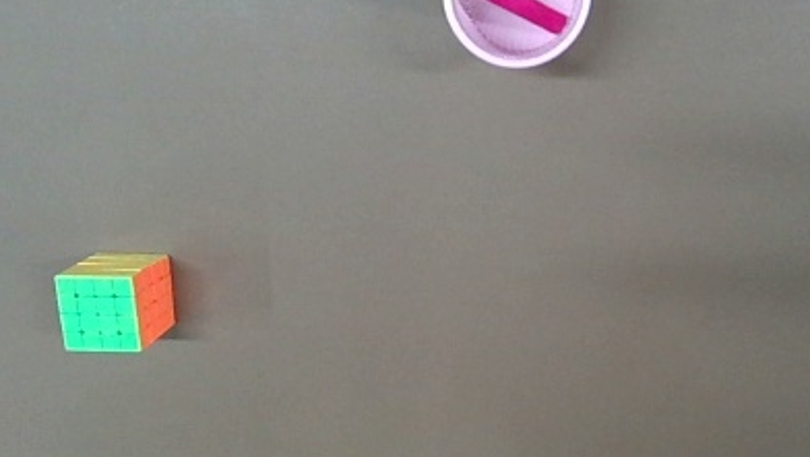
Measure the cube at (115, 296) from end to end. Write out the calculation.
Physical size ≈ 7.7 cm
Opposite edges: (115, 253), (115, 350)
Apparent size = 350 − 253 = 97 px
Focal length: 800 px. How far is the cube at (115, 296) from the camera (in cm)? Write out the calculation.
Distance from the camera = focal length × physical size ÷ apparent size = 800 × 7.7 ÷ 97 = 63.5 cm
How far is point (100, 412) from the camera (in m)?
0.671
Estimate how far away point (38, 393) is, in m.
0.668
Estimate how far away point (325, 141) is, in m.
0.607
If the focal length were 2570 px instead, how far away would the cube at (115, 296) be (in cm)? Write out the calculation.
Distance from the camera = focal length × physical size ÷ apparent size = 2570 × 7.7 ÷ 97 = 204.0 cm
